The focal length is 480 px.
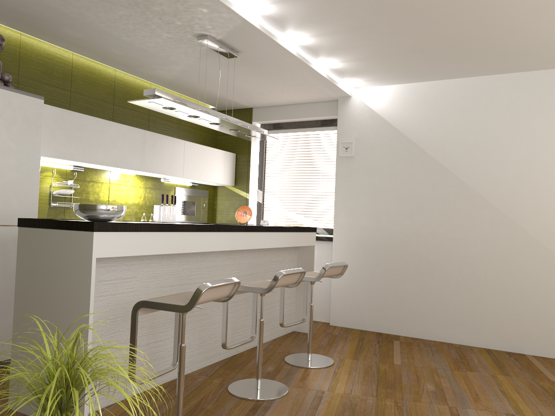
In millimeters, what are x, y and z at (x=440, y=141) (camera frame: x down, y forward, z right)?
(-708, 5086, 1729)

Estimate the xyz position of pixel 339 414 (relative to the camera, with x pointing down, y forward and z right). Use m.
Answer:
(1.28, 2.97, 0.38)

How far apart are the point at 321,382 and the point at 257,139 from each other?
7.83 feet

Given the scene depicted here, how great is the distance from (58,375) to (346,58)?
4.00 metres

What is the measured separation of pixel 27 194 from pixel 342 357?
292 centimetres

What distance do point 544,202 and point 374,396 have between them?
8.73ft

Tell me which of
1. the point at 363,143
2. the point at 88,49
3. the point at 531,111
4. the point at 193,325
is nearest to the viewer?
the point at 193,325

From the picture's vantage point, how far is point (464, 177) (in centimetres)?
496

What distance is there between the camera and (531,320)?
4.61 m

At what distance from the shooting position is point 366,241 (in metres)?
5.43

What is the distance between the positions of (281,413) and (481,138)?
3439 millimetres

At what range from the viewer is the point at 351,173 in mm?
5546

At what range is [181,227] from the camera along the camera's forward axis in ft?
10.5

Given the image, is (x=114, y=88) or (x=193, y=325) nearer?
(x=193, y=325)

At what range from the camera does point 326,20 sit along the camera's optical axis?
3728mm

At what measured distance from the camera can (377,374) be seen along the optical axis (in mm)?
3803

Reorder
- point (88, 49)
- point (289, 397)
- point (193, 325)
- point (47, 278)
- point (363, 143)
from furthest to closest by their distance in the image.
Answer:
point (363, 143), point (88, 49), point (193, 325), point (289, 397), point (47, 278)

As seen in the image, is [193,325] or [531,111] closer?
[193,325]

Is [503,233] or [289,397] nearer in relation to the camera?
[289,397]

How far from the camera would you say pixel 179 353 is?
8.52ft

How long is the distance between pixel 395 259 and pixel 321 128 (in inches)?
75.1

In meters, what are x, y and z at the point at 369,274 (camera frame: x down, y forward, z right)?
(0.75, 5.39, 1.04)

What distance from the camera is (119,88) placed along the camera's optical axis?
507cm
